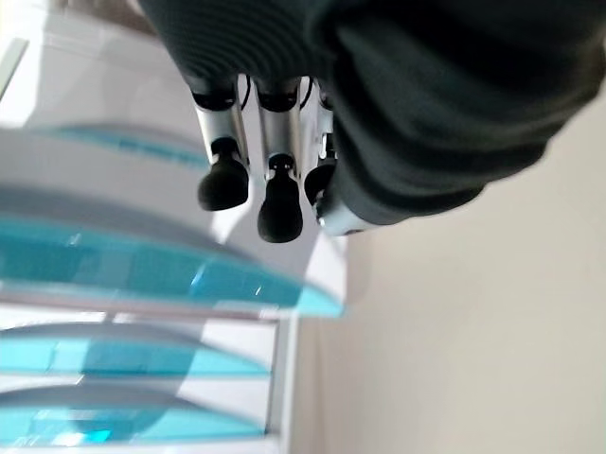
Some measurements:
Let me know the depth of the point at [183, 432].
364 mm or so.
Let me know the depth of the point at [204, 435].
370 mm or so.
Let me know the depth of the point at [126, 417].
340 mm or so.
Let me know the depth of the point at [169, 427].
359 mm or so.
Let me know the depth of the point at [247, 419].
393 mm or so.
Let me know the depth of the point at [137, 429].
344 mm or so.
